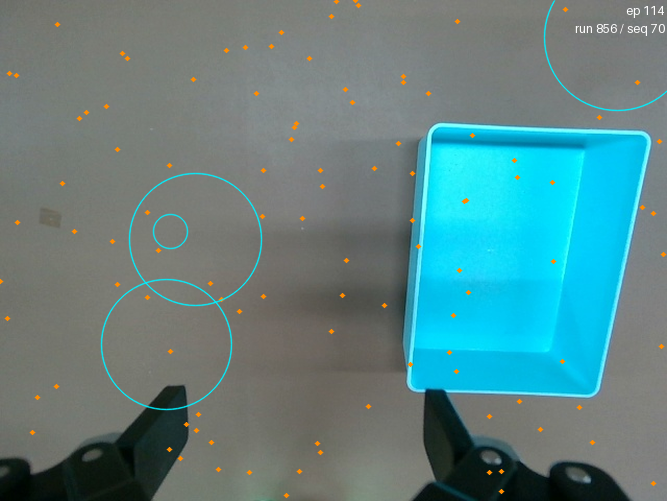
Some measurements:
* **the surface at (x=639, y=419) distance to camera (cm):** 62
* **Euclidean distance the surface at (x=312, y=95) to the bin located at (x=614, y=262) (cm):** 42
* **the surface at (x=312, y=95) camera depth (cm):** 52
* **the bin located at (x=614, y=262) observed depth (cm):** 47
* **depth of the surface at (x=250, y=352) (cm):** 60
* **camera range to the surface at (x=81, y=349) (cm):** 60
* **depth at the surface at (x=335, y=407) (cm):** 62
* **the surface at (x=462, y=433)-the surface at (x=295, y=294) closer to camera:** surface at (x=462, y=433)
